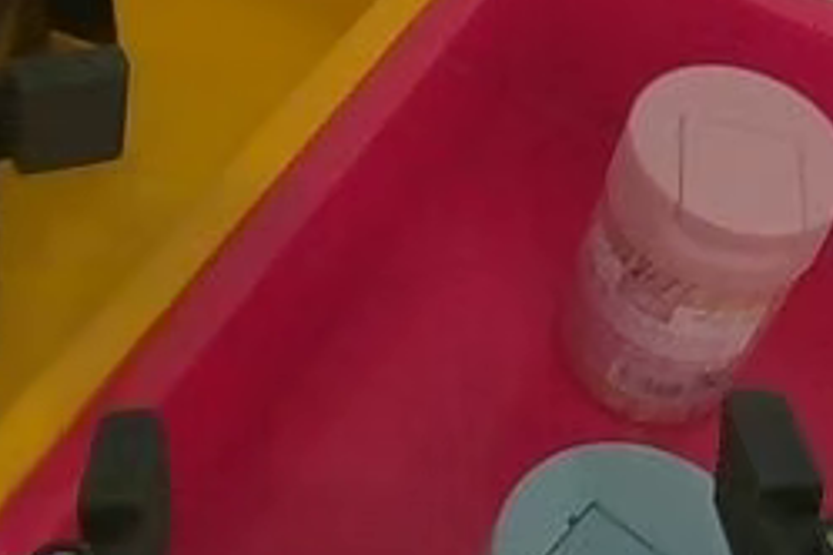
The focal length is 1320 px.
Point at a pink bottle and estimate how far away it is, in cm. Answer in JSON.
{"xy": [704, 232], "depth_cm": 27.6}
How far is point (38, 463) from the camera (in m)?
0.231
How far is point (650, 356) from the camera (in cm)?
31.0
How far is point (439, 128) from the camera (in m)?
0.347
